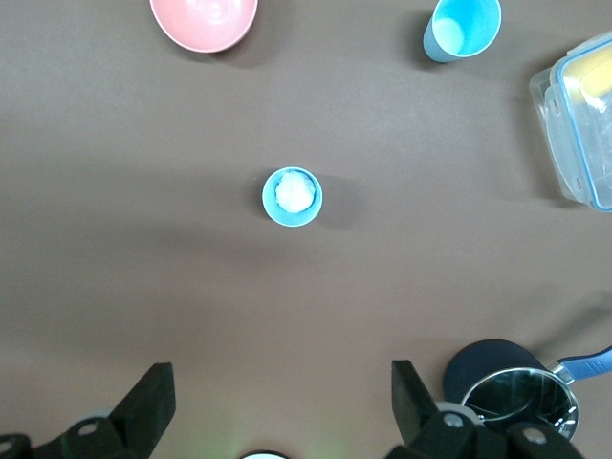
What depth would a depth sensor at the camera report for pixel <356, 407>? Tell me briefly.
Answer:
64 cm, roughly.
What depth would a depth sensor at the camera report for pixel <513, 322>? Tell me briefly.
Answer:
59 cm, roughly.
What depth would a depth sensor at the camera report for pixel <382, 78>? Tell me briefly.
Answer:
51 cm, roughly.
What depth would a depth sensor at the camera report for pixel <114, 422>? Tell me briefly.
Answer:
11 cm, roughly.
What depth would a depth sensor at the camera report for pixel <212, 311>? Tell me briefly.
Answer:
61 cm, roughly.
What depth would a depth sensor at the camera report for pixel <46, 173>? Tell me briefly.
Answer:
56 cm, roughly.
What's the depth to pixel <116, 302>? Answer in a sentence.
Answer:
The depth is 61 cm.
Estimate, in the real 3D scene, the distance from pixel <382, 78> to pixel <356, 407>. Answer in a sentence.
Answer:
The distance is about 53 cm.
